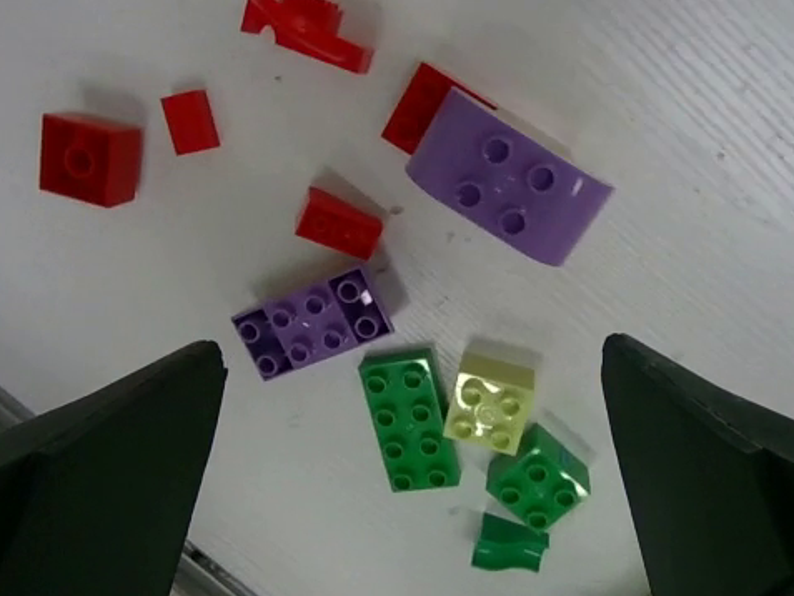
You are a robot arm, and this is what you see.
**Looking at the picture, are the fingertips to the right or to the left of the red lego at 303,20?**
right

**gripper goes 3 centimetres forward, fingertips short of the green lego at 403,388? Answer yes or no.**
yes

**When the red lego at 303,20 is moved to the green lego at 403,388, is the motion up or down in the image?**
down

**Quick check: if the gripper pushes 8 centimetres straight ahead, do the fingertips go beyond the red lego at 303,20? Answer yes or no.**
no

